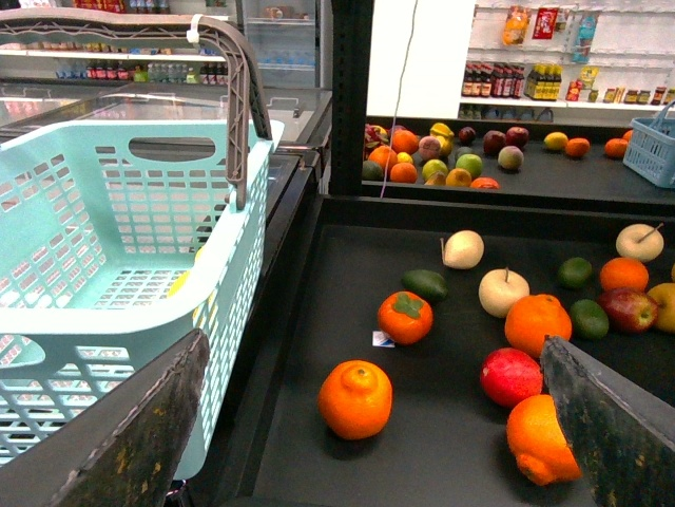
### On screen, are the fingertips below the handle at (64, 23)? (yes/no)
Yes.

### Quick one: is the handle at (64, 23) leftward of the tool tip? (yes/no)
Yes.

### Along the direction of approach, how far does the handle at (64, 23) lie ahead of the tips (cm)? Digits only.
25.3

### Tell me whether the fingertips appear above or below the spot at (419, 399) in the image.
Above.

